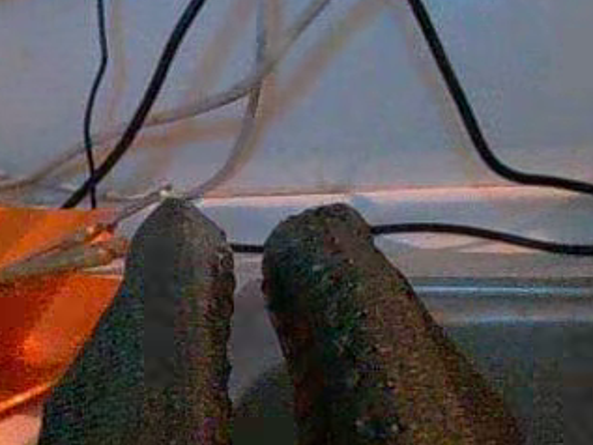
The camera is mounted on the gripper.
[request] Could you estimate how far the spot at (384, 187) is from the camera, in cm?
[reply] 46.4 cm
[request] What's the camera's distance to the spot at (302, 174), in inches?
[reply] 18.6 in
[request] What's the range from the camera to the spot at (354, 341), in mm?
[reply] 74 mm
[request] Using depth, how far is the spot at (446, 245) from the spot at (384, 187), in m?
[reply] 0.049 m
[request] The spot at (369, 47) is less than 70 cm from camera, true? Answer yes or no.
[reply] yes
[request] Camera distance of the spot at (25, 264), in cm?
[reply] 27.4 cm
